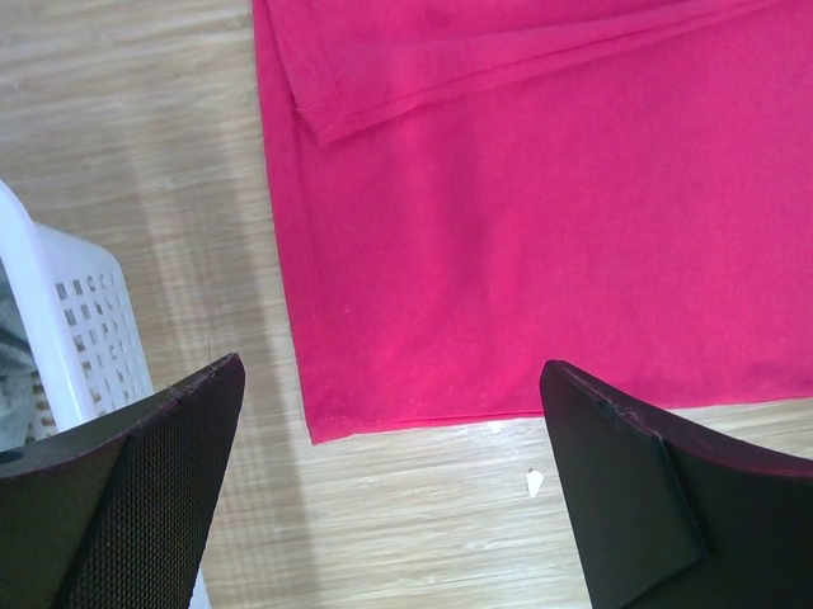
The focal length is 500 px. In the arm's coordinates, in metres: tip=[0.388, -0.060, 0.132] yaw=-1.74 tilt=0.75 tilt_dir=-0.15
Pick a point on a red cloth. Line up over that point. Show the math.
Red cloth: at (517, 183)
Going straight down, the gripper lands at: (403, 313)
Error right in the picture ~ 0.058 m
Error up in the picture ~ 0.067 m
Picture right, in the arm's axes = (cos(yaw), sin(yaw)) = (cos(-1.74), sin(-1.74)) = (-0.168, -0.986)
Picture up, in the arm's axes = (-sin(yaw), cos(yaw)) = (0.986, -0.168)
Move = error right * picture right + error up * picture up = 0.058 * (-0.168, -0.986) + 0.067 * (0.986, -0.168) = (0.056, -0.068) m
Target = tip + move = (0.388, -0.060) + (0.056, -0.068) = (0.444, -0.128) m
Distance to move = sqrt(0.056**2 + (-0.068)**2) = 0.088 m
Lined up before moving (within 0.02 m)? 0.088 >= 0.02, so no
